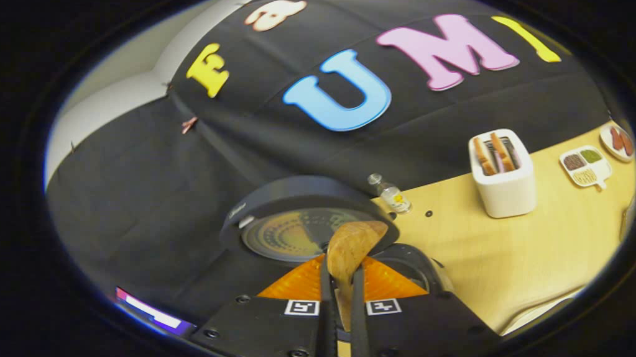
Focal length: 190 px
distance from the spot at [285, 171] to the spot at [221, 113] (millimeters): 474
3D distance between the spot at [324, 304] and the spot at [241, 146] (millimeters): 876
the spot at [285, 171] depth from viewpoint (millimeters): 849
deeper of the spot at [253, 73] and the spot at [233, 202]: spot at [233, 202]
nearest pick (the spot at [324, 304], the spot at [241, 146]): spot at [324, 304]
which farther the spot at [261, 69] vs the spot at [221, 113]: spot at [221, 113]
